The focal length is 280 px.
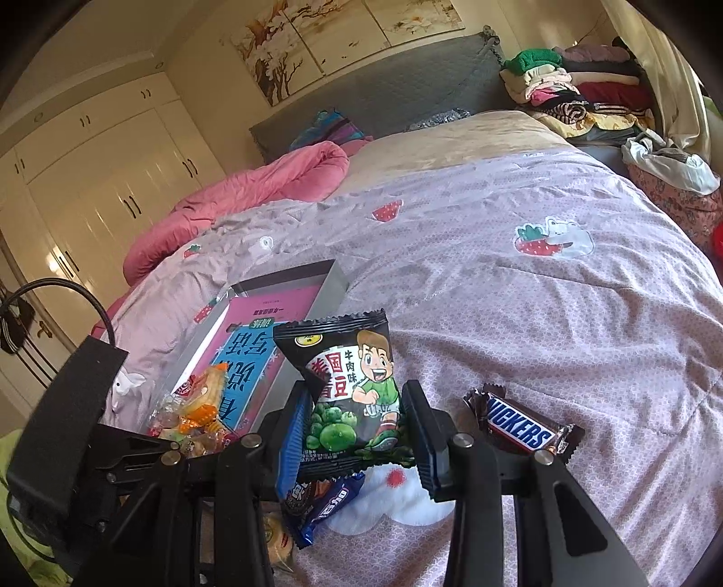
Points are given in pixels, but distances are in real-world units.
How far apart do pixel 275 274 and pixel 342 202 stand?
323 mm

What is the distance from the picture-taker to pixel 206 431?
8.76 inches

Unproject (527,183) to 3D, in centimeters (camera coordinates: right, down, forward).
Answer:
(27.2, -21.3, 34.8)

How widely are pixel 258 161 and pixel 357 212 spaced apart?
2520 millimetres

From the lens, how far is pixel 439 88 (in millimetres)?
1333

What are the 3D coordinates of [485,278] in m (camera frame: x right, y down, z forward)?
(0.118, -0.035, 0.237)

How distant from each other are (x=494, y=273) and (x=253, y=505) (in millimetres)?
255

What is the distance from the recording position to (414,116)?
1.53m

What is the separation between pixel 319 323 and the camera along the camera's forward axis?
0.399 feet

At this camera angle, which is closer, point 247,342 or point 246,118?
point 247,342

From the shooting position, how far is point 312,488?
154mm

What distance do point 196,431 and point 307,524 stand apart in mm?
154

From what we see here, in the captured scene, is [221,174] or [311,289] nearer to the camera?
[311,289]

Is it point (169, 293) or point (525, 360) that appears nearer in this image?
point (525, 360)

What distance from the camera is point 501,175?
0.41 meters

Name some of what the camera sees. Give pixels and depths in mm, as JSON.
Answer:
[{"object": "black green-pea snack bag", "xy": [350, 393], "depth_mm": 102}, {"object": "pink quilt", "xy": [253, 190], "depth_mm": 919}]

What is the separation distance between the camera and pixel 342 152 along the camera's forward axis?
0.95m

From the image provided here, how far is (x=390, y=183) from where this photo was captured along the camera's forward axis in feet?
2.01
